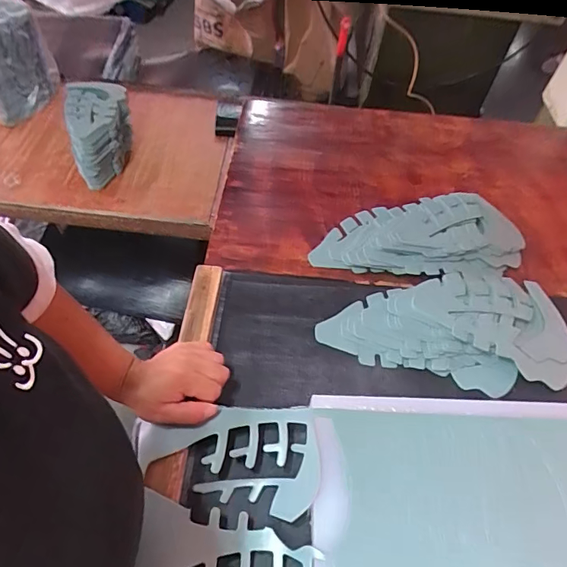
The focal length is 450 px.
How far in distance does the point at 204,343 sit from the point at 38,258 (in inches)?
7.43

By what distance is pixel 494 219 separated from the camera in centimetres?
64.6

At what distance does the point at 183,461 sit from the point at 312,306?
23.5cm

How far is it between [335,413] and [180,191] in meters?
0.713

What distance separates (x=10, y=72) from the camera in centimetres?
103.7

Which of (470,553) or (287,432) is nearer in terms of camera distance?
(470,553)

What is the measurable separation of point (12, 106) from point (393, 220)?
97.9cm

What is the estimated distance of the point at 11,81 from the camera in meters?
1.061

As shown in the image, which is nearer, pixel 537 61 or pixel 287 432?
pixel 287 432

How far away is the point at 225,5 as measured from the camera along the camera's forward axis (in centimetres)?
201.5

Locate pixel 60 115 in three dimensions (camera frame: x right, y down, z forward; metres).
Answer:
(-0.565, -0.424, 1.140)

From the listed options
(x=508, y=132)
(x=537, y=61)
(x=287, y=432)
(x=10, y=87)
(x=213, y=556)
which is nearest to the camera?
(x=213, y=556)

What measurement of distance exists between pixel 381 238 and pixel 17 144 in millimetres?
898

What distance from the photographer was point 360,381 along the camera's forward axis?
516 millimetres

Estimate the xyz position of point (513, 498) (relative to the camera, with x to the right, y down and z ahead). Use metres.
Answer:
(0.212, 0.198, 0.415)

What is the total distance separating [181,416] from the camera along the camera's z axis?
1.463 ft

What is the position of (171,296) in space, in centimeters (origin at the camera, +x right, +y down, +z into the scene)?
(-33.5, 4.0, 134.7)

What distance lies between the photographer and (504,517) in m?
0.407

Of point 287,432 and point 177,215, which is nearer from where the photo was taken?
point 287,432

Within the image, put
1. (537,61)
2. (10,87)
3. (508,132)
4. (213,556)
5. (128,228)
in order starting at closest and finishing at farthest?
(213,556) < (508,132) < (128,228) < (10,87) < (537,61)

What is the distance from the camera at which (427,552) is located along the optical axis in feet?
1.283

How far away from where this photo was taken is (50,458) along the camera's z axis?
227mm

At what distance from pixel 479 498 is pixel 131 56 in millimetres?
2354
